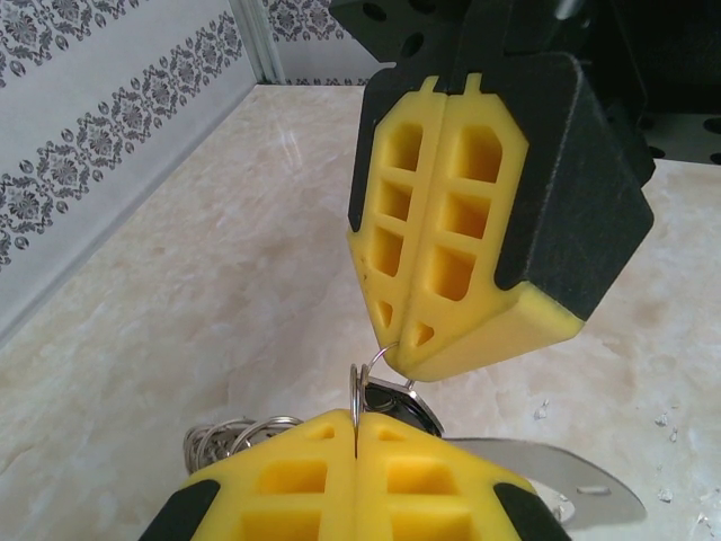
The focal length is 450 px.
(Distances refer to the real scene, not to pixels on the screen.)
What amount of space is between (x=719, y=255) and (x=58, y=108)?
0.659 m

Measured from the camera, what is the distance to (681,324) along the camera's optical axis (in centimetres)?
32.0

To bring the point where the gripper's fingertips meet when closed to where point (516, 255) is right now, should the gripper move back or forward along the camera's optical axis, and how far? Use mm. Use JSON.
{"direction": "back", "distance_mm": 17}

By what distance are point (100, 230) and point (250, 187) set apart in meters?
0.198

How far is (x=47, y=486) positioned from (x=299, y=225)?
307 millimetres

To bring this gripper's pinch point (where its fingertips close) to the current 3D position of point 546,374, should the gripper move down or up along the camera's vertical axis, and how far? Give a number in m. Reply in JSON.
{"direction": "down", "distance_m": 0.037}

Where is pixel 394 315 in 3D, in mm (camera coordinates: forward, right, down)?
(102, 10, 9)

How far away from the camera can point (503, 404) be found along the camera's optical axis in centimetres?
30.6

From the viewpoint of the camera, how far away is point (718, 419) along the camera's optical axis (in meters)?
0.274

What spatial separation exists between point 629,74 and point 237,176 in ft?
1.698

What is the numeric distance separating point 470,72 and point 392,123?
2.1 cm

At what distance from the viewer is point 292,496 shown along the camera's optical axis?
2.42 inches

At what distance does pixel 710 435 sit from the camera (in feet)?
0.883

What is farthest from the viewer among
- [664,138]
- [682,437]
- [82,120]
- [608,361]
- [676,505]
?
[82,120]

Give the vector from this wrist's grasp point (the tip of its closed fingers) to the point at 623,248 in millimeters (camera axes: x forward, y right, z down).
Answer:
(5, 60, -40)

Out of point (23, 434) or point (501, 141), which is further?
point (23, 434)

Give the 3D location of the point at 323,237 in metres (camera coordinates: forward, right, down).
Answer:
(0.453, -0.030, -0.038)

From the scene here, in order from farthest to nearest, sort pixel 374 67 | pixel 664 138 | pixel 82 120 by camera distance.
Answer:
1. pixel 374 67
2. pixel 82 120
3. pixel 664 138

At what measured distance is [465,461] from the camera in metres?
0.071

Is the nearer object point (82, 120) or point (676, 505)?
point (676, 505)

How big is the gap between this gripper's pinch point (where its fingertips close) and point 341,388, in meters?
0.250

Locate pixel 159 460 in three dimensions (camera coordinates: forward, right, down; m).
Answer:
(0.325, -0.143, 0.138)

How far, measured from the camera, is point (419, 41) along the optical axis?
0.330 ft

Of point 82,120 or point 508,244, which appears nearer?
point 508,244

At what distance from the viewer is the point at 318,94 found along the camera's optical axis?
26.26 inches

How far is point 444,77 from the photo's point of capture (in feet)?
0.292

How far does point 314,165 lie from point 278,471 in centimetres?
50.1
